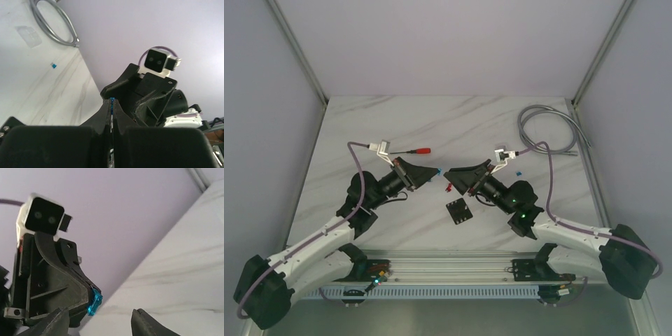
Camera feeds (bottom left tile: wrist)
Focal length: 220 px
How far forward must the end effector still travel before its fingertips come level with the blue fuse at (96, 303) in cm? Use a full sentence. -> The approach depth from the fingertips to the blue fuse at (96, 303) is about 1.6 cm.
